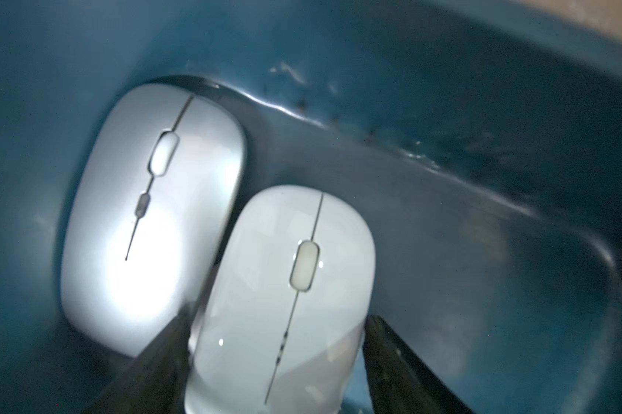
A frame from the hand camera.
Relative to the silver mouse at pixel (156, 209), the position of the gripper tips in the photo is lower.
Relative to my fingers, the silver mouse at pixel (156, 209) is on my left.
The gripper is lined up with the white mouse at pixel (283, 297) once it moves 0.002 metres right and 0.022 metres up.
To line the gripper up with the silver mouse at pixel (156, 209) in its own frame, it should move 0.044 metres left and 0.041 metres up.
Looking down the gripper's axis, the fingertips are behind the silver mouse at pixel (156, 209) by 0.016 metres.
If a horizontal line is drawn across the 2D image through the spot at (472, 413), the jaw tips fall above it.
